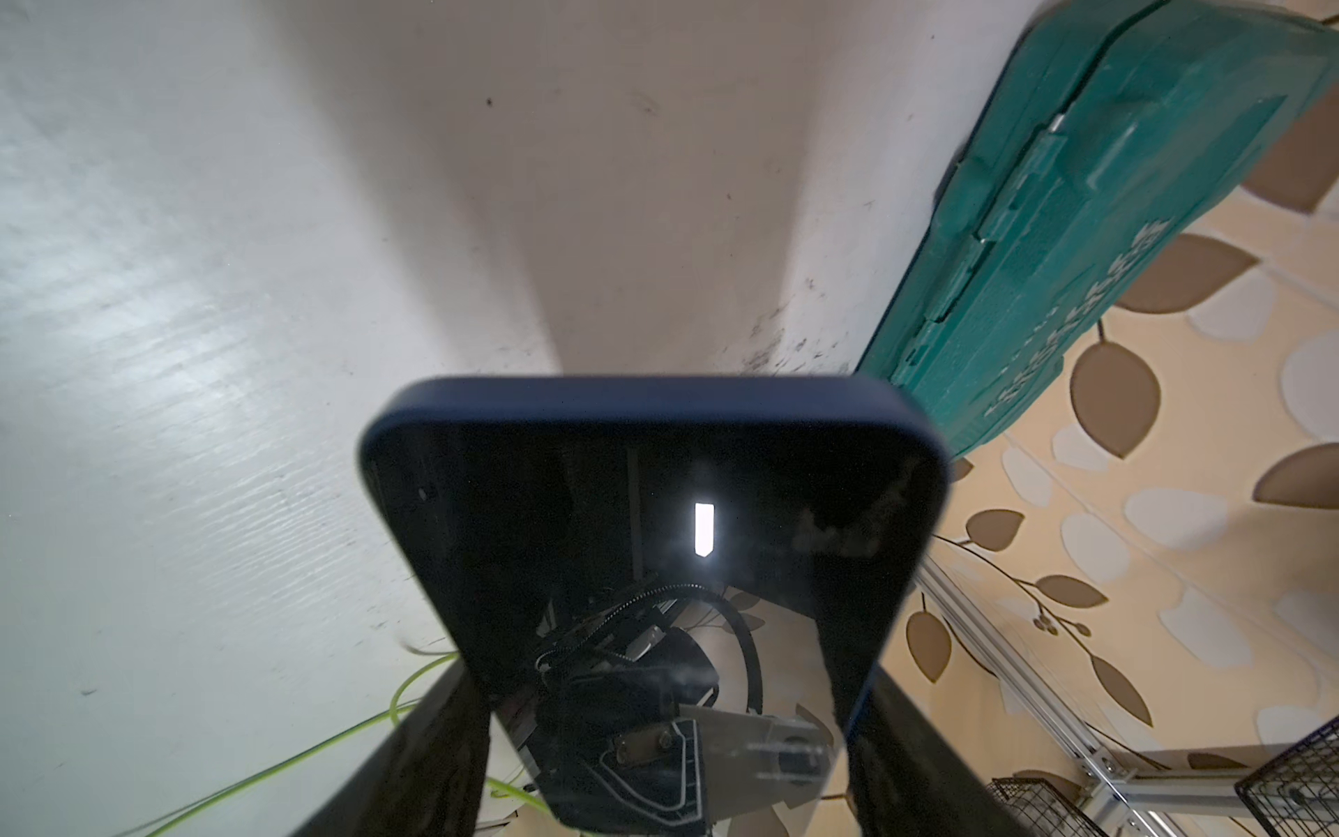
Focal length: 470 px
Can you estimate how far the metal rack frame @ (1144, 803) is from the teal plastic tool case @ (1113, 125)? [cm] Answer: 84.7
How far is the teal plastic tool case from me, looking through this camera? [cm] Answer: 14.6
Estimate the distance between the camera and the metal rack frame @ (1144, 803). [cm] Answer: 59.3
